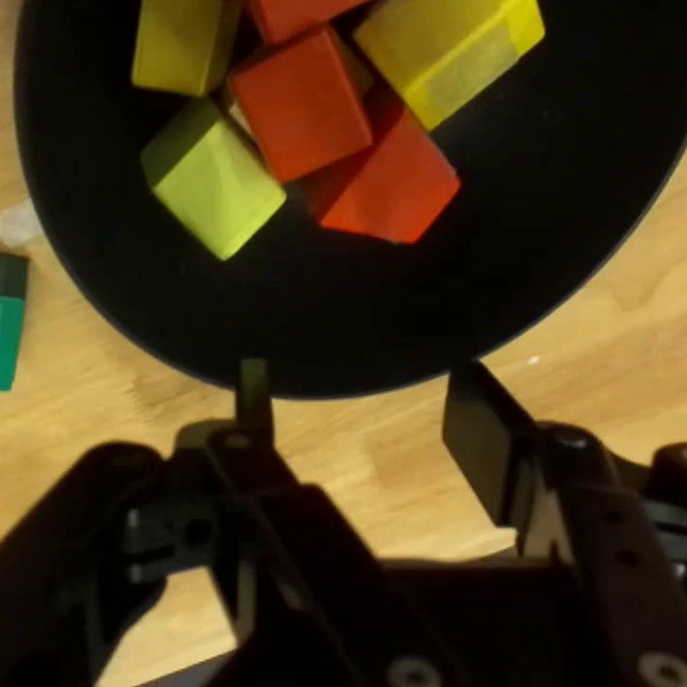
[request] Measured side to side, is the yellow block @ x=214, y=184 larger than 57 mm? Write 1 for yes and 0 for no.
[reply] 0
